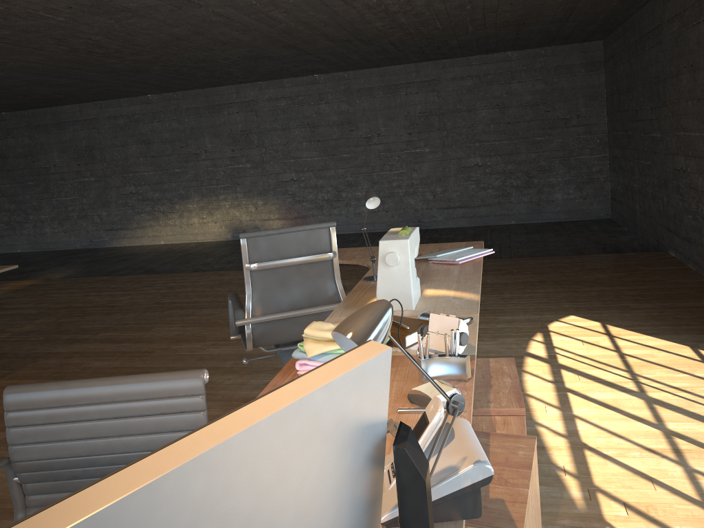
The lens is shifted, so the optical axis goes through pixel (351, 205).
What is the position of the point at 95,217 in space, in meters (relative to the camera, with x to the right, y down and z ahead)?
(-4.64, 0.23, 10.96)

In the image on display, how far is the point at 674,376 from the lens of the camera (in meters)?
3.17

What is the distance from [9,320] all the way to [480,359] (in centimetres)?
523

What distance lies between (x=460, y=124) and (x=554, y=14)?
3078 mm

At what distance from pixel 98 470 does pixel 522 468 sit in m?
1.01

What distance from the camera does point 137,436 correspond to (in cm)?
143

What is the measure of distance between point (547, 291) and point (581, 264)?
1073 millimetres

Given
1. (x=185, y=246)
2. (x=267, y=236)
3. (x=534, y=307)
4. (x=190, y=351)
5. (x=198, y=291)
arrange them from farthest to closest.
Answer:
(x=185, y=246)
(x=198, y=291)
(x=534, y=307)
(x=190, y=351)
(x=267, y=236)

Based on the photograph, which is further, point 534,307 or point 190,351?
point 534,307

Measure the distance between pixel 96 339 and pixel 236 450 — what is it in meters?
4.80

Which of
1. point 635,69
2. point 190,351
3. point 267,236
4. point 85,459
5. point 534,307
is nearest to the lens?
point 85,459

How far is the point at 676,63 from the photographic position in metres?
5.40

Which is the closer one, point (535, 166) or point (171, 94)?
point (535, 166)

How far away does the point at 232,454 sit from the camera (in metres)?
0.51

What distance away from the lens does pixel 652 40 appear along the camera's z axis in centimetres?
616

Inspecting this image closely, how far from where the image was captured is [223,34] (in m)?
5.83

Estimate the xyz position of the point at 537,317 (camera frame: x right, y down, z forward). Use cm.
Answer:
(134, 81, 437)

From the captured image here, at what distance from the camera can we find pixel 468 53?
8.80m

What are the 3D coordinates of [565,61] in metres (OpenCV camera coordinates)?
(3.13, -2.10, 8.89)

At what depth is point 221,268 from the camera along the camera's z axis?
7.86m

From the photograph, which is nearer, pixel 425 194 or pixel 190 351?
pixel 190 351

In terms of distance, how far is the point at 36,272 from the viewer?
889 cm

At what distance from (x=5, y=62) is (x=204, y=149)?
4.28m
